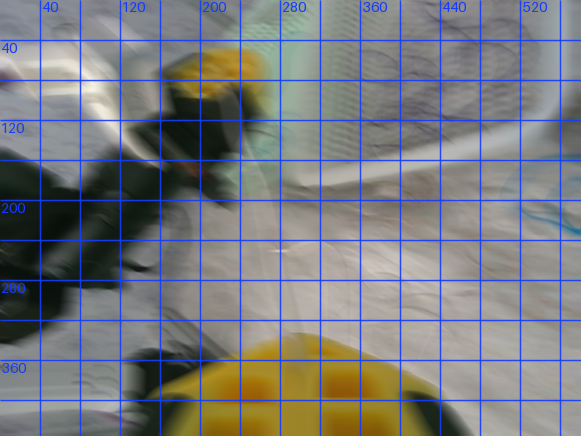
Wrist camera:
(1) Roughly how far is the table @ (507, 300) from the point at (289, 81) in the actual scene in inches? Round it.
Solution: 20 inches.
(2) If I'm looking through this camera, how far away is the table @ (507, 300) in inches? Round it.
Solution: 12 inches.
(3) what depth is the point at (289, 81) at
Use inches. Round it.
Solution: 25 inches.
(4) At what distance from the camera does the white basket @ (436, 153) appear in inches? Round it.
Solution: 10 inches.
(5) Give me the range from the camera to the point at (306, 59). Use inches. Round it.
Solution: 17 inches.
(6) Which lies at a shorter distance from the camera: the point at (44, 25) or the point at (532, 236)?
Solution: The point at (532, 236).
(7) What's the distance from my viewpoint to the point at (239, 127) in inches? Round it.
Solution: 10 inches.
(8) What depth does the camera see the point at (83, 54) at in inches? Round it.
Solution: 6 inches.
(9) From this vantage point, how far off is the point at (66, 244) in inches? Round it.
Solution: 9 inches.
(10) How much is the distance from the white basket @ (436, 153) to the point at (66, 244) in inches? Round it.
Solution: 10 inches.
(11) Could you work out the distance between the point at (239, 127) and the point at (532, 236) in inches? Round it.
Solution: 10 inches.
